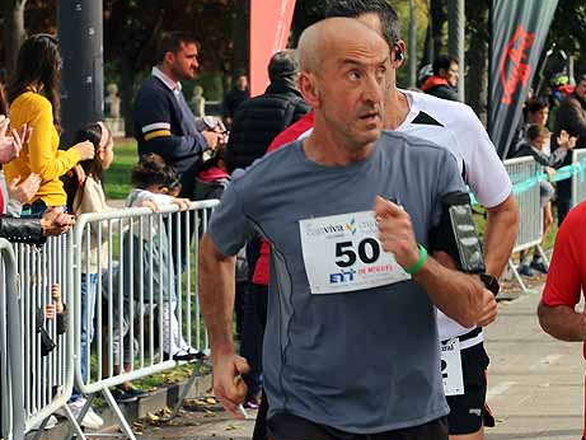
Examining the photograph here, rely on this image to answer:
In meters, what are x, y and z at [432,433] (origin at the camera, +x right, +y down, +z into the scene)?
(0.36, 0.55, 5.18)

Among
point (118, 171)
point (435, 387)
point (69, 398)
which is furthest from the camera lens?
point (118, 171)

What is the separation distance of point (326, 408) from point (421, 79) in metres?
14.8

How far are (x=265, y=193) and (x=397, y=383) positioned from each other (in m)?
0.60

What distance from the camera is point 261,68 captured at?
42.5ft

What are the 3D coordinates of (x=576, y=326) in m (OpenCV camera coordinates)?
(0.84, 0.32, 5.92)

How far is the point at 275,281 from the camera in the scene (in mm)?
5296

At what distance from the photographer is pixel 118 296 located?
36.2ft

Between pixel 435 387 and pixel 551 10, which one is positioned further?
pixel 551 10

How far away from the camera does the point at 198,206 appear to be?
12.3m

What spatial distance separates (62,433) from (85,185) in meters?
1.40

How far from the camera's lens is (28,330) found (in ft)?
30.2

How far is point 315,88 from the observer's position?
203 inches

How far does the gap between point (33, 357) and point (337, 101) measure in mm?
4412

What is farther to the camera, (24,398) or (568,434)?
(568,434)

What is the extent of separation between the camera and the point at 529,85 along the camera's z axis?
20.9 m

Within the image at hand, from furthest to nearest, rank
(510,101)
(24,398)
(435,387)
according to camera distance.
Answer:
(510,101) > (24,398) > (435,387)

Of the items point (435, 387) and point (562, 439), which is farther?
point (562, 439)

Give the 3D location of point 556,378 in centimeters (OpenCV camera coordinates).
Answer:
(182, 110, 1377)

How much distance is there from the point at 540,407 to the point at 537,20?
28.6 ft

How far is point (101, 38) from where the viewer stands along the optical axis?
518 inches

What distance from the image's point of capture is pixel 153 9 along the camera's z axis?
2261 inches

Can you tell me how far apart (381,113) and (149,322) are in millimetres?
6542
